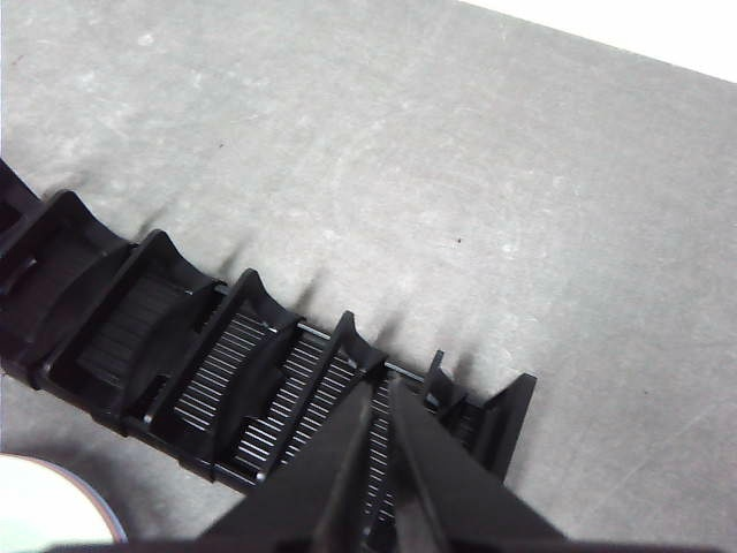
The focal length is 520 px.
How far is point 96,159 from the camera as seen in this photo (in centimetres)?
44.3

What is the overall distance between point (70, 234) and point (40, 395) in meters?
0.110

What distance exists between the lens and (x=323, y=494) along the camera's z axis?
0.248 ft

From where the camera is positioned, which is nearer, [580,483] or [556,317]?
[580,483]

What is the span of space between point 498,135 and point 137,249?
0.315 m

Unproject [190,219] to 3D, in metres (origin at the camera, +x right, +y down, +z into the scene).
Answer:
(-0.150, -0.044, 0.417)

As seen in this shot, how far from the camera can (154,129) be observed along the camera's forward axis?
460 millimetres

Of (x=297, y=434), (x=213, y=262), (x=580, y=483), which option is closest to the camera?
(x=297, y=434)

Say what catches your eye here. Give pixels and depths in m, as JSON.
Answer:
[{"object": "rack", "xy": [173, 334], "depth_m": 0.347}]

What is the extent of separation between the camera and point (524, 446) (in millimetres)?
339

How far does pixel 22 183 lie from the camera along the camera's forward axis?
0.378 meters

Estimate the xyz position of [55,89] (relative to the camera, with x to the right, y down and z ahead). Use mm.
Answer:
(-296, -171, 479)

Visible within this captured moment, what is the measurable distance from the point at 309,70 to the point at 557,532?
499 mm

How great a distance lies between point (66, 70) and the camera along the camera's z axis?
0.491 meters

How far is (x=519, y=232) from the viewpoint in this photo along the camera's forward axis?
1.374ft

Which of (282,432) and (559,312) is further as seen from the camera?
(559,312)

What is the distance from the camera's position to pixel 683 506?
1.062 ft

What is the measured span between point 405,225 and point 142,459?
9.82 inches
